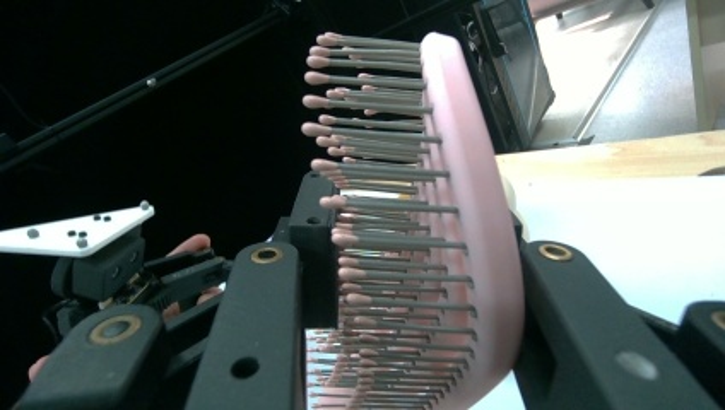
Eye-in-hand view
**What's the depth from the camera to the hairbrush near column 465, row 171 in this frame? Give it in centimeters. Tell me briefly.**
Depth: 6.9 centimetres.

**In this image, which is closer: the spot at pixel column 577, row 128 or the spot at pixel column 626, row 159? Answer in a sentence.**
I'd say the spot at pixel column 626, row 159.

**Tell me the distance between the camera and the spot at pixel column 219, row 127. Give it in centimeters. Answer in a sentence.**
Its depth is about 121.2 centimetres.

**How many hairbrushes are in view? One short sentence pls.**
There is one hairbrush.

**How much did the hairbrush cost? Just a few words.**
Can't tell from the photo.

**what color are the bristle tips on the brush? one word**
Pink

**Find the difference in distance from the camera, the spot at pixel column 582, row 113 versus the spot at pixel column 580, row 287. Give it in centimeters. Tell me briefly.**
by 179.0 centimetres

